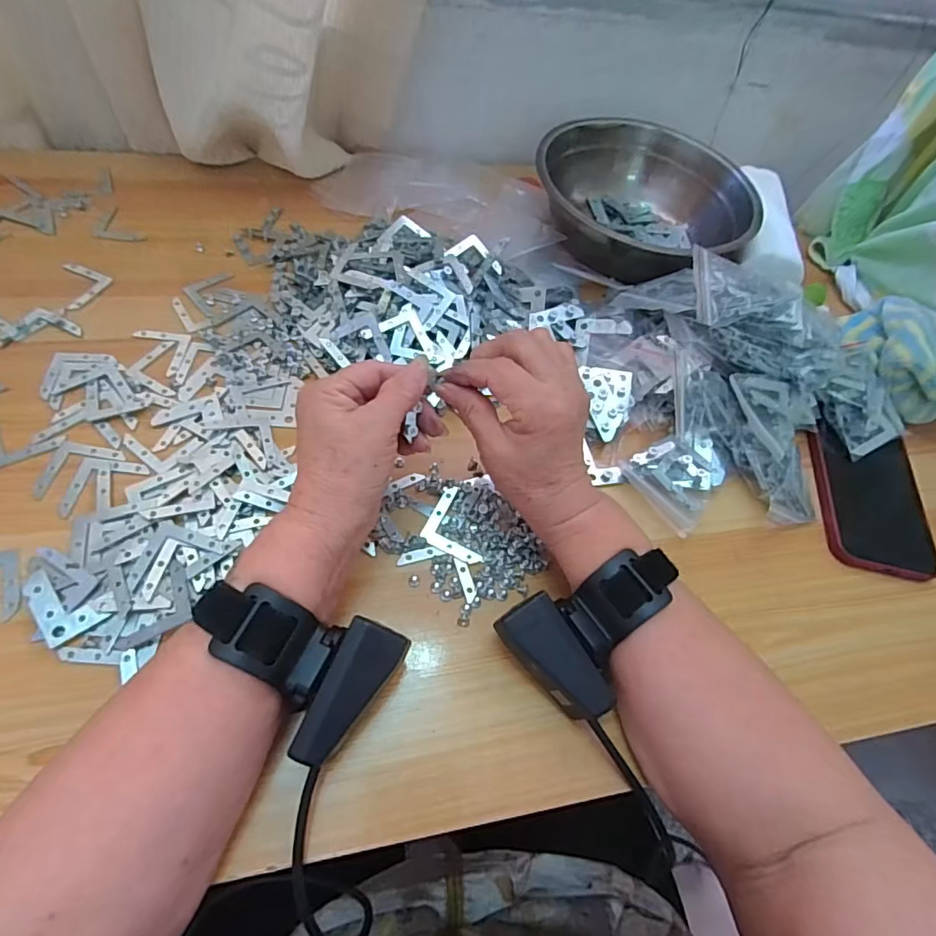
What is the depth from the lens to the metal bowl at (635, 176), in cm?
51.5
